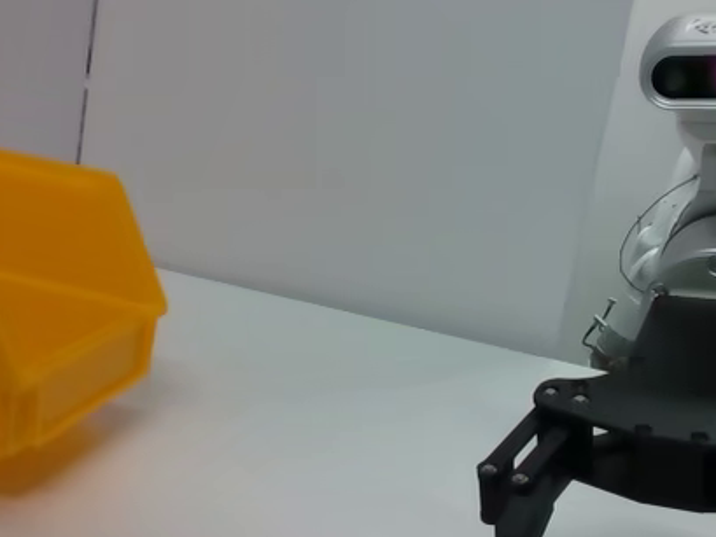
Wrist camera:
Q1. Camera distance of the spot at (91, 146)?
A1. 87.8 cm

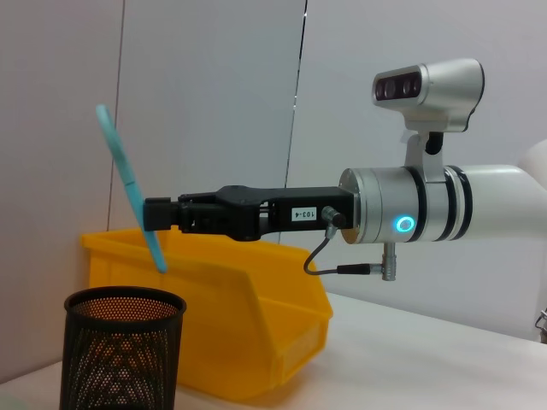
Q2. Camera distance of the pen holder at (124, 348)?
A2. 33.1 cm

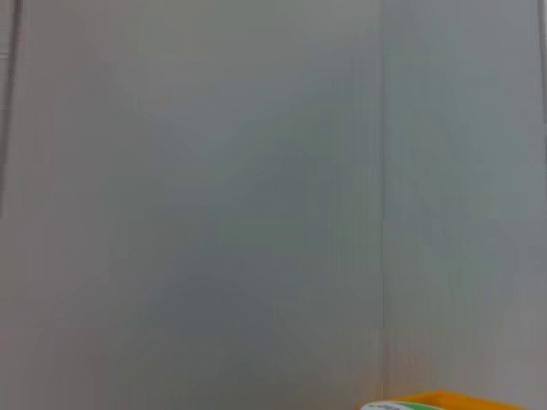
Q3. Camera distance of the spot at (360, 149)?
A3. 58.1 cm

